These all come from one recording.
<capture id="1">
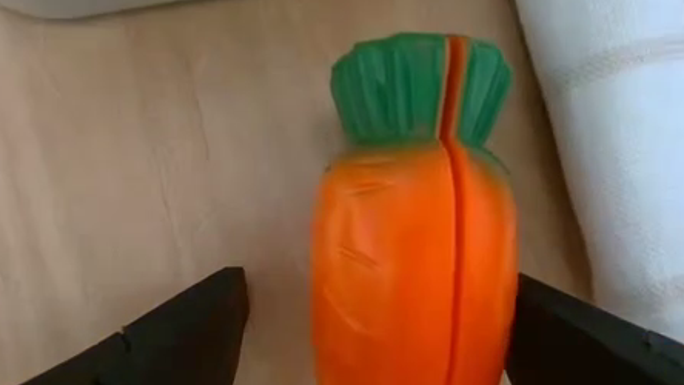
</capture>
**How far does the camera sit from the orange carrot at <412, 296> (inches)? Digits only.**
2.8

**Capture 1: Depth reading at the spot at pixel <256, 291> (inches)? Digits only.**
4.0

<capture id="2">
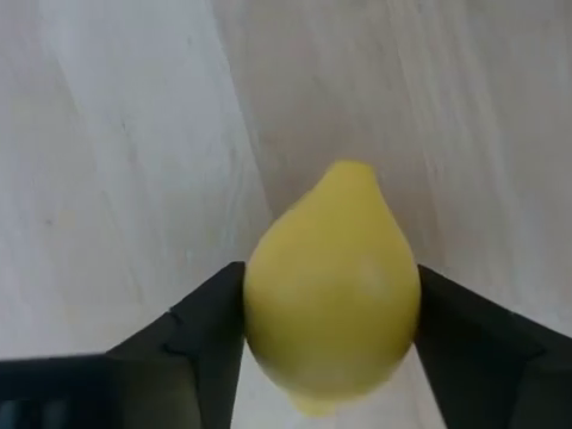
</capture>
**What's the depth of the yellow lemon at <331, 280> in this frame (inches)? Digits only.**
3.1

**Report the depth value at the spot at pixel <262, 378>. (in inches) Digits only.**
4.8

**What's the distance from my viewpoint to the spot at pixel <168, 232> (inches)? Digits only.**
4.6

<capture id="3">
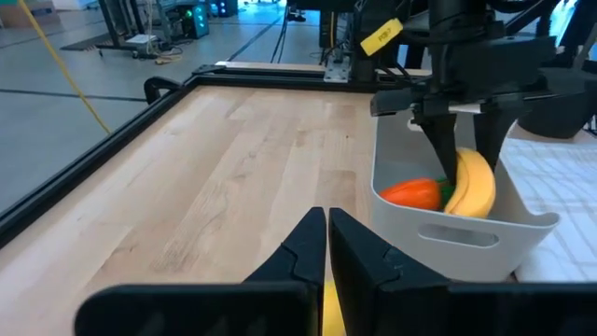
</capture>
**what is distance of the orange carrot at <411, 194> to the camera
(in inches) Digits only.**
12.1

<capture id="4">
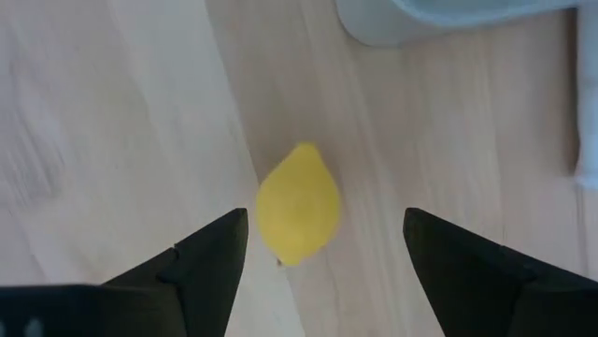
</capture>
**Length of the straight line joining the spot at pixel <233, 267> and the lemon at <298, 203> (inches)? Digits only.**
2.1

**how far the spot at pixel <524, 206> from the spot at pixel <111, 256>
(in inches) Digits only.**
9.8

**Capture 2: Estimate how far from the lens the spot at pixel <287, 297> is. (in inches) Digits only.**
3.2

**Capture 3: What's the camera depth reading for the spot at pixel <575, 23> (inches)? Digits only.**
19.4

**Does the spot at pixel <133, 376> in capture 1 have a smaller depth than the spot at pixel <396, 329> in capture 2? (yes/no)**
yes

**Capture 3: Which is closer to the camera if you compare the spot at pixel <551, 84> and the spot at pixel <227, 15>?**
spot at pixel <551, 84>

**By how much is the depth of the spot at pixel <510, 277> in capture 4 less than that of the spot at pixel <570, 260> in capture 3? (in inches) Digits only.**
8.0

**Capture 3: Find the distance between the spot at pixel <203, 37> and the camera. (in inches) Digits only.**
167.2

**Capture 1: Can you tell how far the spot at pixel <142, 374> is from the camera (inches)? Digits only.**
2.4

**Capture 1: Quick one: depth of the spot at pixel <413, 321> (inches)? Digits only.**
2.8

